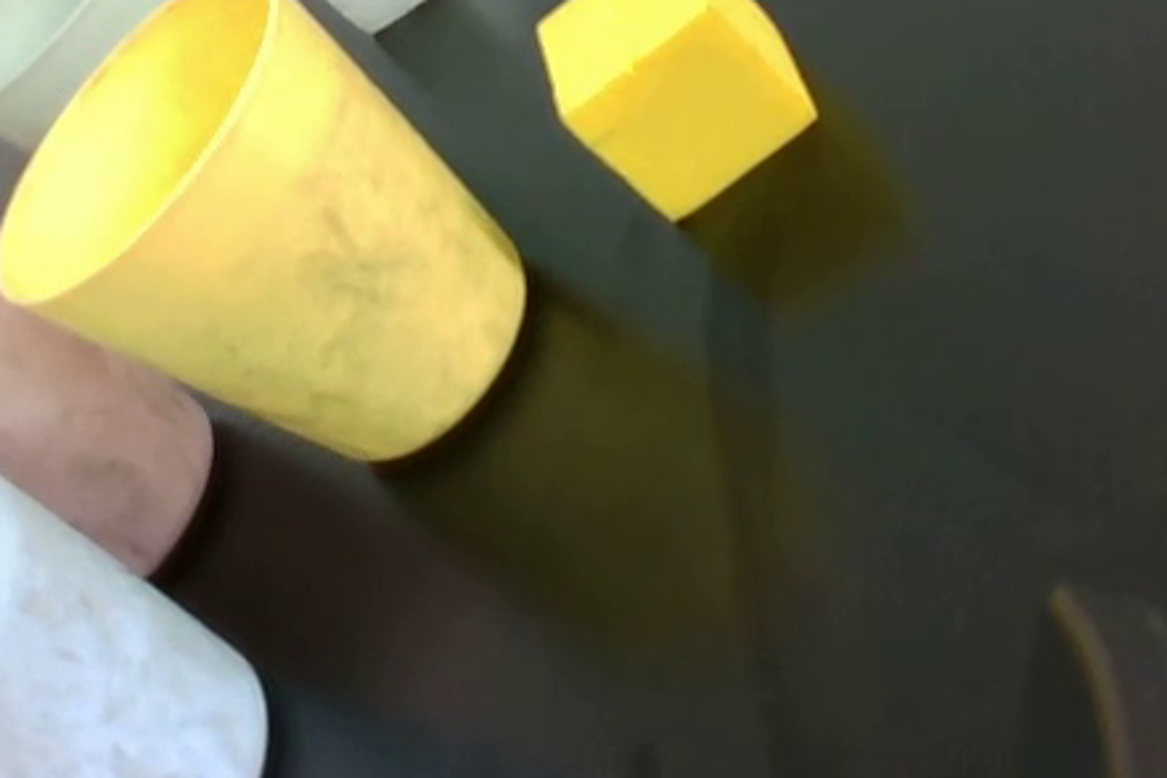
Sweeping a vertical line from the image's left edge toward its right, would it reach the yellow cup located at (234, 215) before the green cup located at (27, 78)?
=> no
Would the yellow cup located at (234, 215) sit on the right once the photo is rotated through 180 degrees?
=> yes
Tearing strips off a print of this image starting at its top, which of the yellow cup located at (234, 215) or the green cup located at (27, 78) is torn away first?
=> the green cup
If the image is read out row by row starting from the top, is the yellow cup located at (234, 215) reached before the green cup located at (27, 78)?
=> no
